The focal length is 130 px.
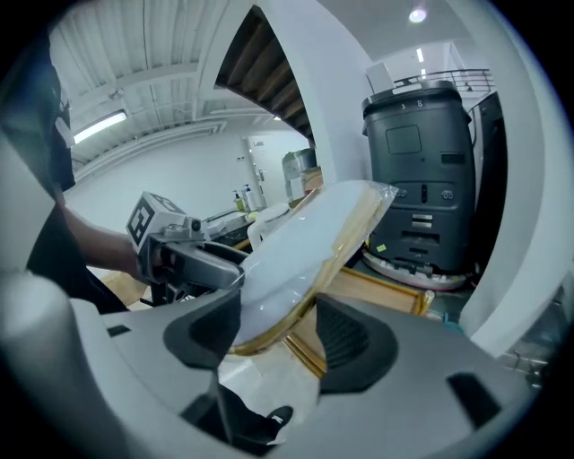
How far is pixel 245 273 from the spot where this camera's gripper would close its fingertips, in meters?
0.04

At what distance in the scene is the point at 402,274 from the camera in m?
0.61

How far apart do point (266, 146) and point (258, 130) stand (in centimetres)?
48.2

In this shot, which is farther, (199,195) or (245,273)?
(199,195)

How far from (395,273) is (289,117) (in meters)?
2.66

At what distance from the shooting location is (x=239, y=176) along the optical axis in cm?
298.7

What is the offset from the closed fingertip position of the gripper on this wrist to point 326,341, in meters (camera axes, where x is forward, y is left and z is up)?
(-0.034, -0.038, -0.021)

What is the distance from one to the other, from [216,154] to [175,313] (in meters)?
3.39

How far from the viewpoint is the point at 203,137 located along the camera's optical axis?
7.856ft

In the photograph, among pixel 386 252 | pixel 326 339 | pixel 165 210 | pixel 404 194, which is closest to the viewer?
pixel 326 339

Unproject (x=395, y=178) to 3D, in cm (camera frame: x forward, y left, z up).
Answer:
(53.0, -56.4, 24.9)

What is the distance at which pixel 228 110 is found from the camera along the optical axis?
77.68 inches

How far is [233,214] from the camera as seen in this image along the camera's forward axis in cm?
122.6

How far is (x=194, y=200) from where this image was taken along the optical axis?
2.52 meters

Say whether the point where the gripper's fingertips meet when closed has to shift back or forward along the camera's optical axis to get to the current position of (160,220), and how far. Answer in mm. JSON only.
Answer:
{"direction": "forward", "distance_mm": 31}

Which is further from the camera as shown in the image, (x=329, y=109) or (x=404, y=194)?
(x=329, y=109)

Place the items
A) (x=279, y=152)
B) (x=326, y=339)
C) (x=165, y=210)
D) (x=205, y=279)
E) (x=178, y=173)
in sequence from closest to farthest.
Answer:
1. (x=326, y=339)
2. (x=205, y=279)
3. (x=165, y=210)
4. (x=178, y=173)
5. (x=279, y=152)

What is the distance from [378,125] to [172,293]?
92.9 cm

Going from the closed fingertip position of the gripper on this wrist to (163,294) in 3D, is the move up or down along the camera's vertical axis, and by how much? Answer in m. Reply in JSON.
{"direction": "down", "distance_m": 0.035}

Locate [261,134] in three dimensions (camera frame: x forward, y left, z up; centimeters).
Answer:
(310.4, 50.6, 246.7)

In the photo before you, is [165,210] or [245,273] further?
[165,210]

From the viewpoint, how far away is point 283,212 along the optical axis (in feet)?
1.44

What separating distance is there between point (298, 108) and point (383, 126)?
190.5cm

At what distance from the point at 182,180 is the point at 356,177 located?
302.0cm

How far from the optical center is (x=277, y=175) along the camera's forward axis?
3494mm

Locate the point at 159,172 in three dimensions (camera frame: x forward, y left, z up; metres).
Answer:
(2.043, 2.428, 1.134)

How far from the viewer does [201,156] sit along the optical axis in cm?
246.1
